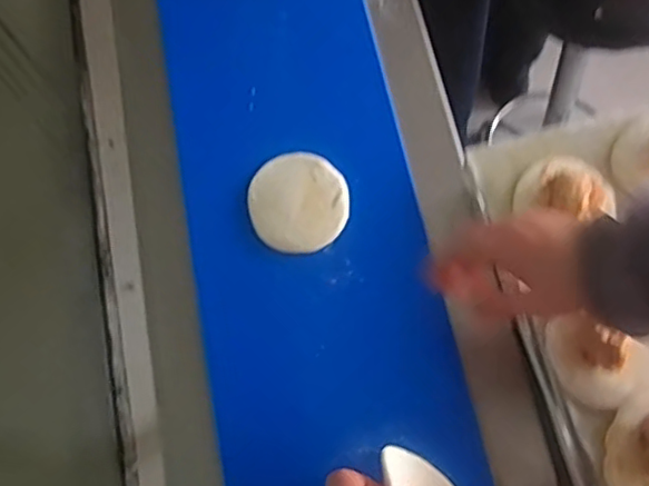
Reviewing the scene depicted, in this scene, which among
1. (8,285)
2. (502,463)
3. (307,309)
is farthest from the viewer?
(8,285)

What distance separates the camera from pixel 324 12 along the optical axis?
71.9 cm

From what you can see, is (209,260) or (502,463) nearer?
(502,463)

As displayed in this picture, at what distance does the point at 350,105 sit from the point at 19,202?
56.2 centimetres

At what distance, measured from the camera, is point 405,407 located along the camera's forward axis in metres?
0.54

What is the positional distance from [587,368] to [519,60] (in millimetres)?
1147

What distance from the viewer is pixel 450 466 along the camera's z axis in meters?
0.51

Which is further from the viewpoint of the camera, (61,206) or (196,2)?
(61,206)

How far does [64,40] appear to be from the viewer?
1268 mm

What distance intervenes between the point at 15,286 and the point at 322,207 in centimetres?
53.8

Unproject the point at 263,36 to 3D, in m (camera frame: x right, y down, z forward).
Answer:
(-0.055, -0.205, 0.725)

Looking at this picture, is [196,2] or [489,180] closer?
[489,180]

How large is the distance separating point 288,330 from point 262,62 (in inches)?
11.27

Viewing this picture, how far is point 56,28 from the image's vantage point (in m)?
1.25

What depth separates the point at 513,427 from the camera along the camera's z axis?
20.24 inches

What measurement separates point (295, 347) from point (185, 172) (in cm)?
19.9

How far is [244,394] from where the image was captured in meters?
0.55

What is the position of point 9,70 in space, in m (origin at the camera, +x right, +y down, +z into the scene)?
(-0.417, -0.228, 1.039)

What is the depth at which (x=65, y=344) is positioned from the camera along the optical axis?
99.7 cm

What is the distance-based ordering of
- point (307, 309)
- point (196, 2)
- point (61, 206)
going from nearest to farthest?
point (307, 309), point (196, 2), point (61, 206)

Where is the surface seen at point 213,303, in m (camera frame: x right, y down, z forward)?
(-0.089, 0.052, 0.584)

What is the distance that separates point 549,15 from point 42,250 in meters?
0.78

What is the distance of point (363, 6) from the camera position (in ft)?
2.33
